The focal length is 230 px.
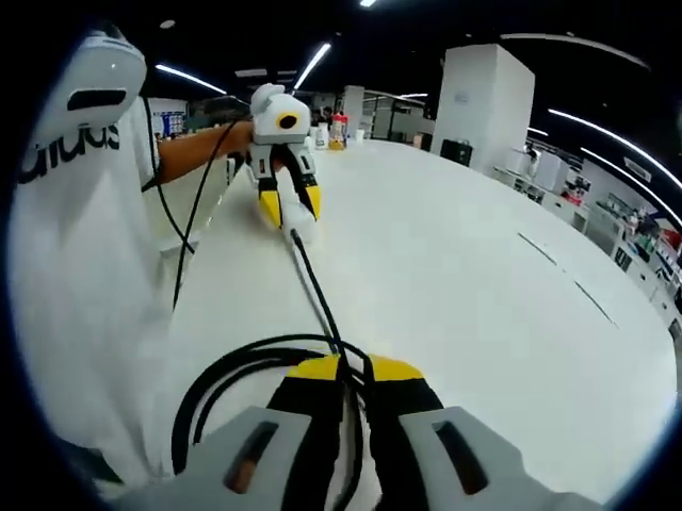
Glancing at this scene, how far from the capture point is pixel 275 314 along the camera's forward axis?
0.177 m

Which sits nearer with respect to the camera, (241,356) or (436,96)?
(241,356)

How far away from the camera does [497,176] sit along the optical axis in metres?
2.640

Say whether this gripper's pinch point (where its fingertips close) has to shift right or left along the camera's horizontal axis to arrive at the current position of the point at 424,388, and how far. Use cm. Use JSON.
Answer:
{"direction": "right", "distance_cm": 1.8}

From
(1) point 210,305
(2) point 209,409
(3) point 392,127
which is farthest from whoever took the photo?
(3) point 392,127

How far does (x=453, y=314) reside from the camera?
197 mm

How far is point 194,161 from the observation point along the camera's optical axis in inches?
11.81

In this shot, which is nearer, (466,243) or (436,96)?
(466,243)

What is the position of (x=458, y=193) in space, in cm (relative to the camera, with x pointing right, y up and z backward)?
(30.4, 19.5, -58.2)

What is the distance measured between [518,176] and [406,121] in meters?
5.468

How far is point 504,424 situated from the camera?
0.104 metres

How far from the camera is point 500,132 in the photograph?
2.276 meters

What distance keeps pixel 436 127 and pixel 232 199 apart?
379.6 centimetres

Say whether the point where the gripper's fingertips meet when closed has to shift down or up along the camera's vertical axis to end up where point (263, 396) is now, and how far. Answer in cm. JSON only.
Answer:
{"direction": "down", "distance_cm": 3.3}

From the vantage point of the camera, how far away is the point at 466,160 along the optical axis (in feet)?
8.286

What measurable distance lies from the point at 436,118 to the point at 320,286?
157.93 inches

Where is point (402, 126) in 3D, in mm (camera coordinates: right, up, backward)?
(1568, 4359, -6244)

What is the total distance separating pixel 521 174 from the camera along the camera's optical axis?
203.6cm

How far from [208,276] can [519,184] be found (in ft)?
12.963

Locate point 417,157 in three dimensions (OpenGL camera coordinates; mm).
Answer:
(357, 585, -1141)

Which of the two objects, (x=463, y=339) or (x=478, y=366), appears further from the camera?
(x=463, y=339)

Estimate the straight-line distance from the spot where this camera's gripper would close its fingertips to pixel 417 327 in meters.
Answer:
0.070

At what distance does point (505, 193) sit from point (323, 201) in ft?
2.719

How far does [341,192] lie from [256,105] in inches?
10.12

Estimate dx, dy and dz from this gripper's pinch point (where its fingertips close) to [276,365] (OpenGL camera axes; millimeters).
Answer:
(-65, -18, -11)

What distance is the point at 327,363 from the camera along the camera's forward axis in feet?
0.326

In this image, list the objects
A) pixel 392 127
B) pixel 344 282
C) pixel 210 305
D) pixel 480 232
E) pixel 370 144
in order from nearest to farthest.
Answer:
1. pixel 210 305
2. pixel 344 282
3. pixel 480 232
4. pixel 370 144
5. pixel 392 127
